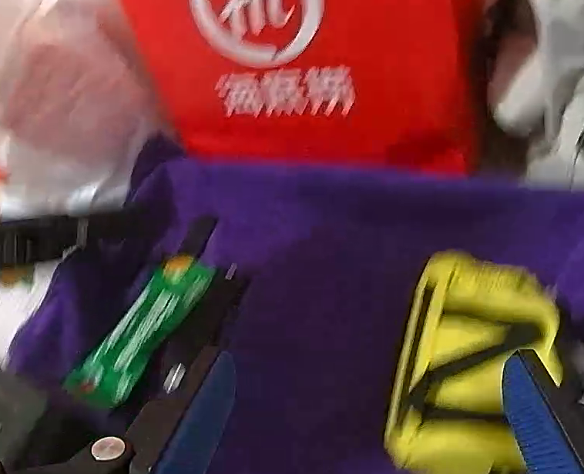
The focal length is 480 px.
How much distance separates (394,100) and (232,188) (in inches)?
5.61

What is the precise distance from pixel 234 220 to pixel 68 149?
0.151 metres

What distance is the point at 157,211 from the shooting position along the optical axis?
0.365 meters

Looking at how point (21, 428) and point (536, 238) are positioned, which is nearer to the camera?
point (21, 428)

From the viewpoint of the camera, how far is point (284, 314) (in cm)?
28.5

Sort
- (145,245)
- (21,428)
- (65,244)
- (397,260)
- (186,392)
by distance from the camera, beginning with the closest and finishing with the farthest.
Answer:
(186,392) → (65,244) → (21,428) → (397,260) → (145,245)

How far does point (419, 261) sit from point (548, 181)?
97mm

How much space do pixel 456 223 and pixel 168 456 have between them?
0.246 metres

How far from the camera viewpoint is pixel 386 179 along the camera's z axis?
29.7cm

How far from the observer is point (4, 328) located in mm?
358

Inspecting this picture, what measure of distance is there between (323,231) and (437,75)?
129 mm

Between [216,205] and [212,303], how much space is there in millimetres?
90

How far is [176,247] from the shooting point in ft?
1.159

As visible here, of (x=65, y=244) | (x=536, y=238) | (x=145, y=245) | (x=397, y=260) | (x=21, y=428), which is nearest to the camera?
(x=65, y=244)

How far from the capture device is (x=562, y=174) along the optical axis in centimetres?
25.1

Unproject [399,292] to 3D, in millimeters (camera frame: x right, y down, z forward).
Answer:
(63, 33, 272)

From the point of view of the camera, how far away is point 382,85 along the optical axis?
0.263m

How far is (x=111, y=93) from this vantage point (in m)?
0.361

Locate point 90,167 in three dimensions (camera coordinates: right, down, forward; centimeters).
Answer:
(-17.0, -5.6, 36.9)

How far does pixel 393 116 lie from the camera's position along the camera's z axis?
0.905 feet

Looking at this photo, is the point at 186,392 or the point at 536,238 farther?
the point at 536,238

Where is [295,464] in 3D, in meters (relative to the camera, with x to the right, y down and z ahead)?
(-0.001, 0.113, 0.218)

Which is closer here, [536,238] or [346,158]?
[536,238]
